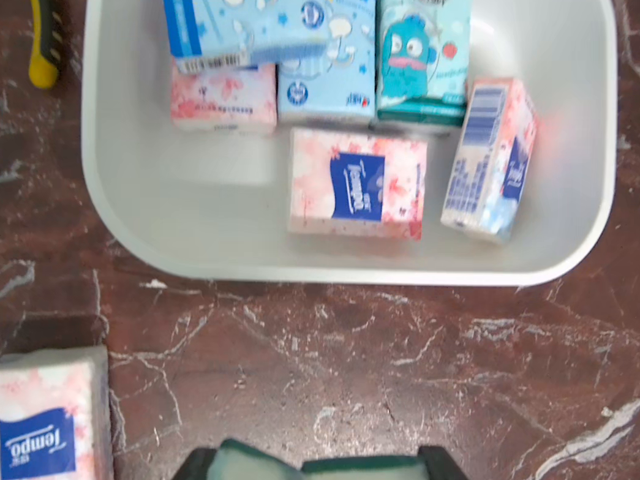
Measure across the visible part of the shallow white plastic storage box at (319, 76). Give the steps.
True size ≈ 24.6 cm
Edge pixels: (83, 68), (616, 88)
Apparent size = √((616 - 83)² + (88 - 68)²) = 533 px
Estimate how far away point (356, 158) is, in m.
0.22
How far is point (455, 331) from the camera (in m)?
0.26
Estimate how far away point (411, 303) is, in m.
0.26
